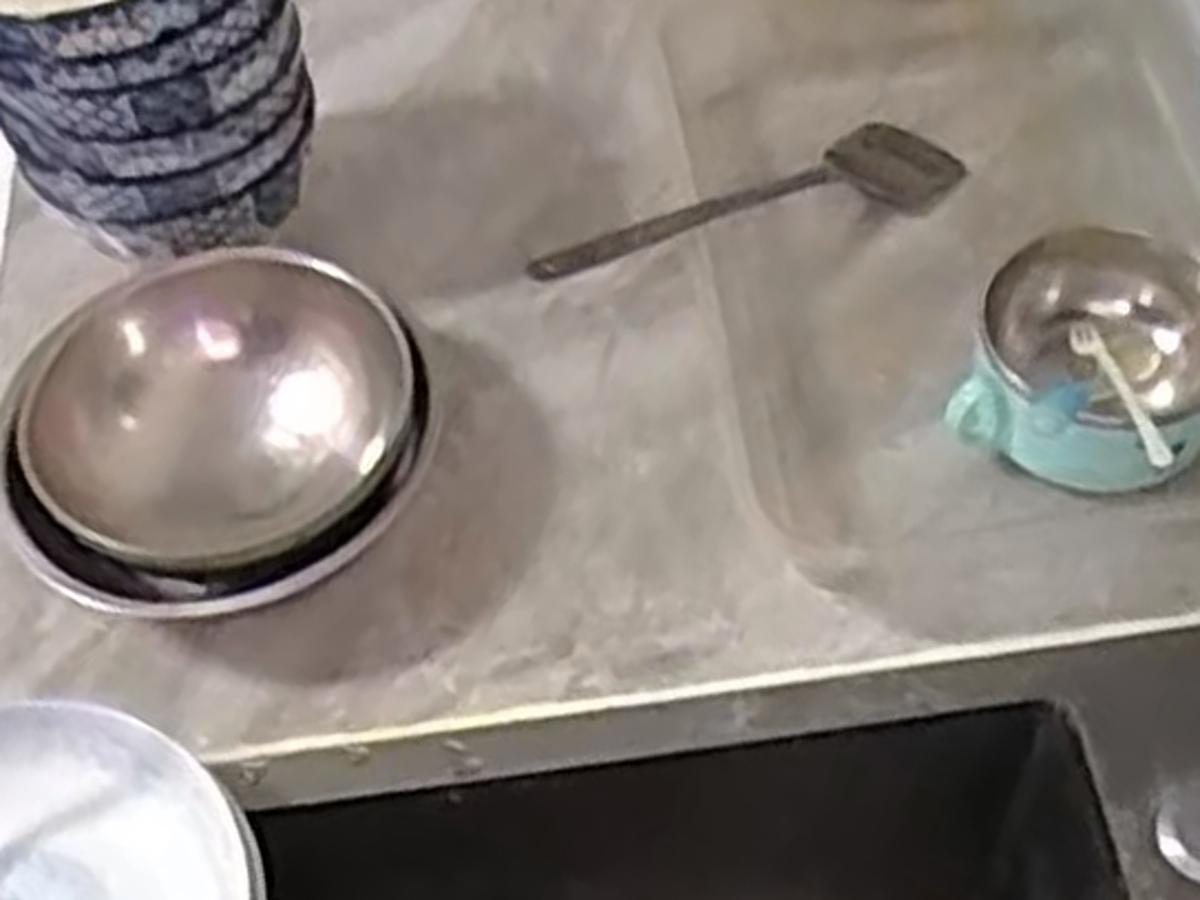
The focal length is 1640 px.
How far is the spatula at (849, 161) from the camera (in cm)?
76.5
